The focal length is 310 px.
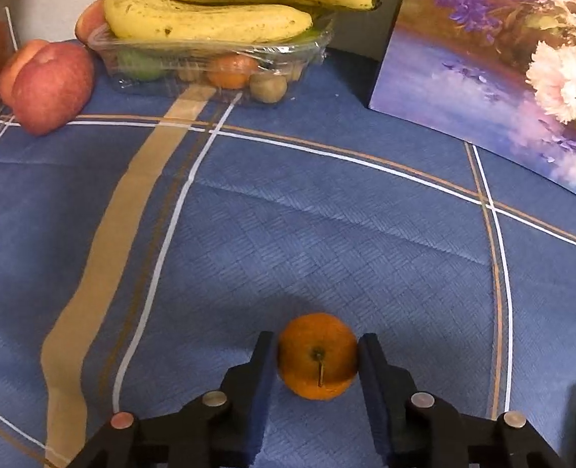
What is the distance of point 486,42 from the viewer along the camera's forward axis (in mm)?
162

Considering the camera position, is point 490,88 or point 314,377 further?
point 490,88

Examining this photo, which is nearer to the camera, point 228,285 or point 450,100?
point 228,285

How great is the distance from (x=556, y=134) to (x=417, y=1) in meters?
0.171

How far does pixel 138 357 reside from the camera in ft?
0.405

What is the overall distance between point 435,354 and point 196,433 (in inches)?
4.93

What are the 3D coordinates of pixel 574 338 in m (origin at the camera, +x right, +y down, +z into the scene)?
(0.208, 0.072, 0.144)

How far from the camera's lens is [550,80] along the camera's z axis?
0.161m

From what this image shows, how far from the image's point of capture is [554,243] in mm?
184

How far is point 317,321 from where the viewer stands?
119 mm

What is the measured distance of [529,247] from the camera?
0.584 ft

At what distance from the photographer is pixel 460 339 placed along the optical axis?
142 millimetres

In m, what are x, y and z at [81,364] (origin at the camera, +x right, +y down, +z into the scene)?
(-0.102, 0.060, 0.116)

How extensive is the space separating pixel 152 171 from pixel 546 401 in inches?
11.36

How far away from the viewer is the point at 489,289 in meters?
0.157

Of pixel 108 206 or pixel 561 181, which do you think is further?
pixel 561 181

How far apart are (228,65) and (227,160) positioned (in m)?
0.080
